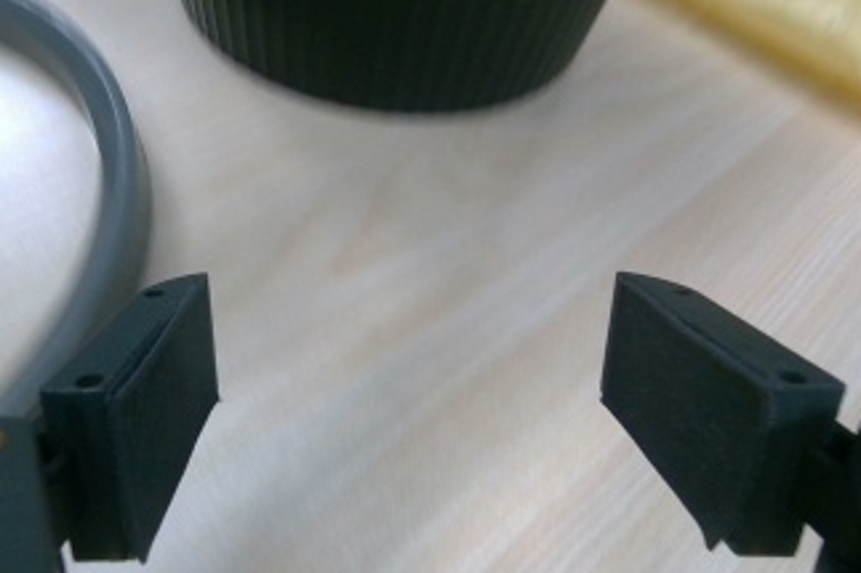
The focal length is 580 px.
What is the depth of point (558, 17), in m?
0.217
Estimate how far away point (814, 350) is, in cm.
19.2
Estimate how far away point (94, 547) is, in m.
0.070
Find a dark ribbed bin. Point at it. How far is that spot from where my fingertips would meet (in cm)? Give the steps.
Where the fingertips would meet: at (416, 311), depth ≈ 11.4 cm
Dark ribbed bin: at (390, 30), depth ≈ 20.1 cm
Ahead = object depth - fingertip depth = 20.1 - 11.4 = 8.7 cm
Right of the fingertips ≈ -0.1 cm
Down from the fingertips ≈ -9.2 cm
Straight-line distance = √(ahead² + right² + down²) = √(8.7² + (-0.1)² + (-9.2)²) = 12.7 cm
